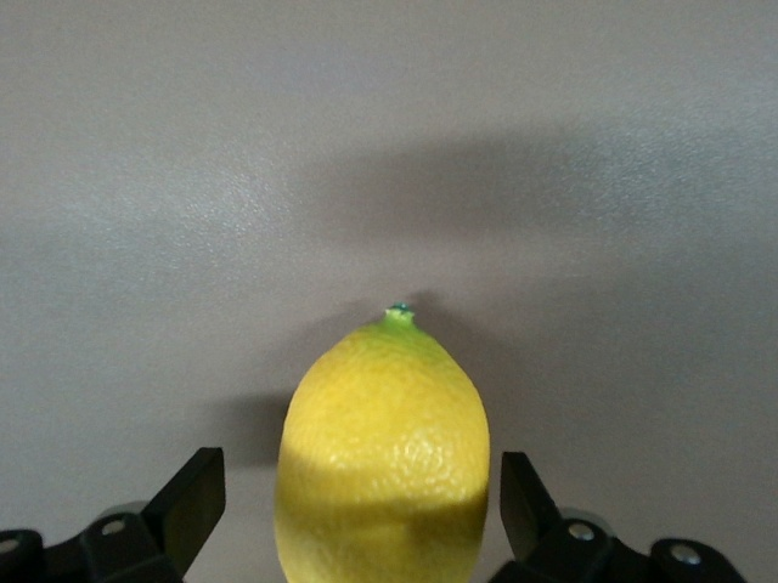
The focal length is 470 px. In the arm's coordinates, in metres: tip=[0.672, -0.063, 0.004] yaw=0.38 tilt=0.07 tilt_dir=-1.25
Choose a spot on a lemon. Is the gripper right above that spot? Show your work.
Lemon: at (383, 462)
Spot straight below the gripper: (363, 474)
Error right in the image ≈ 0.009 m
Error up in the image ≈ 0.028 m
Image right, in the arm's axes = (cos(yaw), sin(yaw)) = (cos(0.38), sin(0.38)) = (0.929, 0.371)
Image up, in the arm's axes = (-sin(yaw), cos(yaw)) = (-0.371, 0.929)
Move = error right · image right + error up · image up = 0.009 · (0.929, 0.371) + 0.028 · (-0.371, 0.929) = (-0.002, 0.029) m
Goal = tip + move = (0.672, -0.063) + (-0.002, 0.029) = (0.670, -0.034) m
Length of the move = √((-0.002)² + 0.029²) = 0.029 m
Lined up (within 0.02 m)? 0.029 ≥ 0.02, so no
